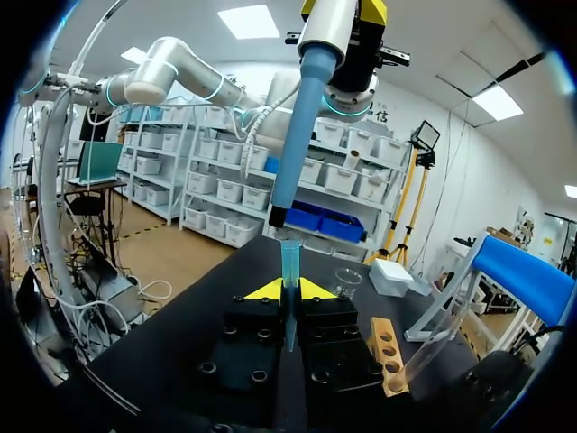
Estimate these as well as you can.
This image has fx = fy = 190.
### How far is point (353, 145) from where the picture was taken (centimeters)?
About 171.0 cm

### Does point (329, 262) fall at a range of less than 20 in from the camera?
Nope

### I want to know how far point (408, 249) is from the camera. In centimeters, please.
About 217.0 cm

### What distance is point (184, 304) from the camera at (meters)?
About 0.274 m

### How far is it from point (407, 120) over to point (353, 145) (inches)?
About 43.2 in

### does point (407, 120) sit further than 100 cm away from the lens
Yep

